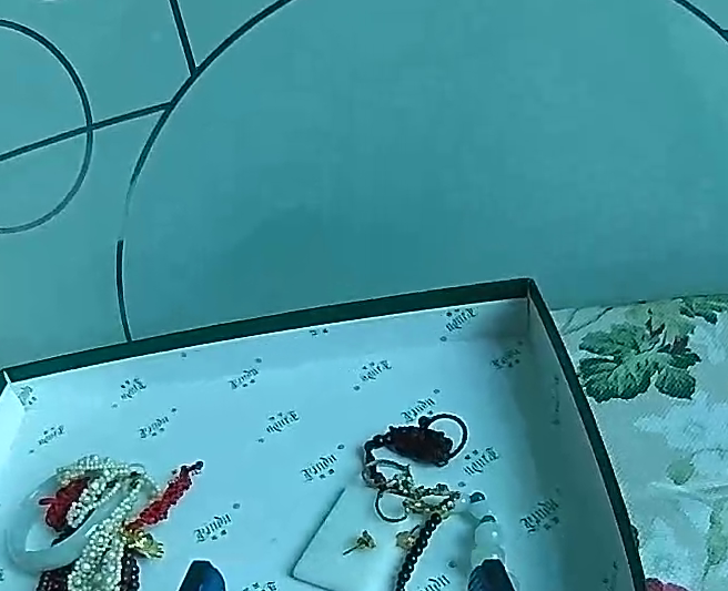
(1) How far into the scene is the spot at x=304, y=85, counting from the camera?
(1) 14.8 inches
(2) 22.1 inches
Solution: (1) 14.8 inches
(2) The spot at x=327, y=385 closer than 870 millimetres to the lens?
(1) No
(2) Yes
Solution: (2) Yes
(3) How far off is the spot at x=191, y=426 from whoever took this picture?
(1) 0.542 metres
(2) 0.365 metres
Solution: (2) 0.365 metres
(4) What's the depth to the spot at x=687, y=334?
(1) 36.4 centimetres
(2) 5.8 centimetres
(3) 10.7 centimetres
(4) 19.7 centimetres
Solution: (1) 36.4 centimetres
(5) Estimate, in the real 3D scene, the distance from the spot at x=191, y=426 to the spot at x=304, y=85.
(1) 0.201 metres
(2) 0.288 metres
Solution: (1) 0.201 metres
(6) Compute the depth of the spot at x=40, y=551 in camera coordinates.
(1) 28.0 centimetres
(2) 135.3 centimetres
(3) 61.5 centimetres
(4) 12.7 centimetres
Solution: (1) 28.0 centimetres
